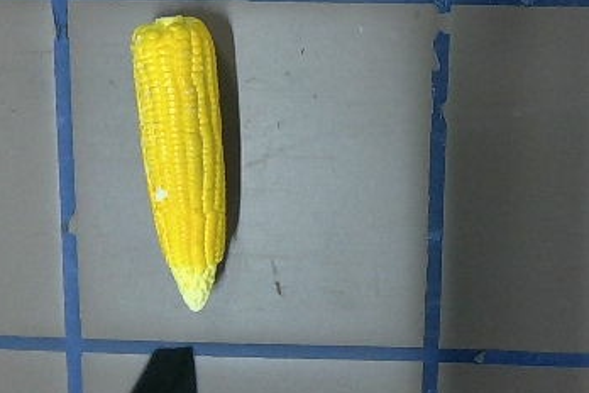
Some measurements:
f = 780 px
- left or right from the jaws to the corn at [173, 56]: Left
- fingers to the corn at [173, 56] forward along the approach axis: 301 millimetres
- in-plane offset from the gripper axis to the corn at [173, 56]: 128 millimetres left, then 38 millimetres up
